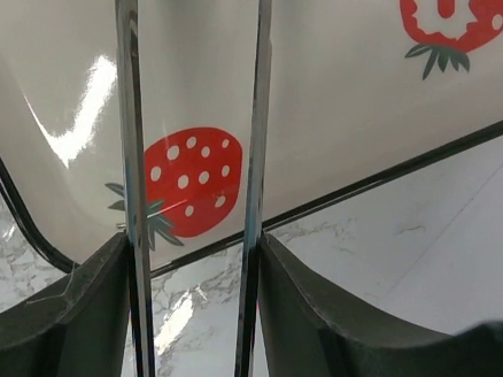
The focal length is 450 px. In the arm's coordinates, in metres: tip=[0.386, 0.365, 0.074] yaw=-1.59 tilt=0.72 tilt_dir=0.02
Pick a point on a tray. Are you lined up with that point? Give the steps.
Tray: at (422, 31)
Going straight down, the gripper lands at: (197, 213)
Gap right in the image ≈ 0.094 m
Gap up in the image ≈ 0.076 m
Image right, in the arm's axes = (cos(yaw), sin(yaw)) = (cos(-1.59), sin(-1.59)) = (-0.019, -1.000)
Image up, in the arm's axes = (-sin(yaw), cos(yaw)) = (1.000, -0.019)
Move = gap right × image right + gap up × image up = 0.094 × (-0.019, -1.000) + 0.076 × (1.000, -0.019) = (0.074, -0.095) m
Goal = tip + move = (0.386, 0.365) + (0.074, -0.095) = (0.460, 0.270) m
Distance to move = √(0.074² + (-0.095)²) = 0.120 m
Lined up (within 0.02 m)? 0.120 ≥ 0.02, so no
